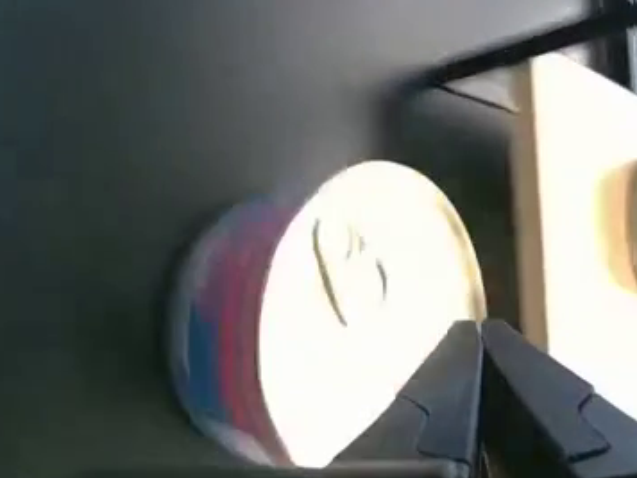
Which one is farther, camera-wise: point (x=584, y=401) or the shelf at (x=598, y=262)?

shelf at (x=598, y=262)

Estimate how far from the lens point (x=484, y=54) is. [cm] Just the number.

22.2

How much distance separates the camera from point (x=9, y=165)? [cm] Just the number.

14.0

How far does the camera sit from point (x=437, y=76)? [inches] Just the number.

9.8

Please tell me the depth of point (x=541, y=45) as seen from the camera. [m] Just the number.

0.205

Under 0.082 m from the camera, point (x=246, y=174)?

No

